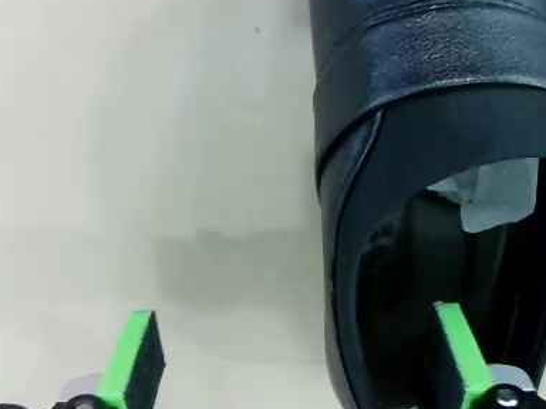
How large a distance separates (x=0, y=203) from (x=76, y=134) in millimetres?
51

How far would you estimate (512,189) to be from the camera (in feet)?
0.43

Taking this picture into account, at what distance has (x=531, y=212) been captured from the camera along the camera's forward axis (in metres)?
0.13

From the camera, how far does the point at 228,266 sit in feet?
0.70

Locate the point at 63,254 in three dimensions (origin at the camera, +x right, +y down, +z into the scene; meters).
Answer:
(-0.092, 0.023, 0.213)

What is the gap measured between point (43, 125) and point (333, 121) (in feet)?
0.44

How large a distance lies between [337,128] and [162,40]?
3.88 inches

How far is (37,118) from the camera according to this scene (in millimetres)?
196

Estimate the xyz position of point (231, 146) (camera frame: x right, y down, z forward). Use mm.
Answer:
(-16, -22, 198)

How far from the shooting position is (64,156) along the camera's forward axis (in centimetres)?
20.1

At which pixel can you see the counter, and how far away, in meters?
(16,78), 0.192 meters

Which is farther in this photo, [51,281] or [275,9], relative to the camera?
[51,281]

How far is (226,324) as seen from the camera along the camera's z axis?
22.0cm

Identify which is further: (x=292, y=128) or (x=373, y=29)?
(x=292, y=128)

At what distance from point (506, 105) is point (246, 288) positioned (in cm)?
14.1

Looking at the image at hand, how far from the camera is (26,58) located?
189mm

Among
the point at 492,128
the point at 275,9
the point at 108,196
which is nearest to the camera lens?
the point at 492,128

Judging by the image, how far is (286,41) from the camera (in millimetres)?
186
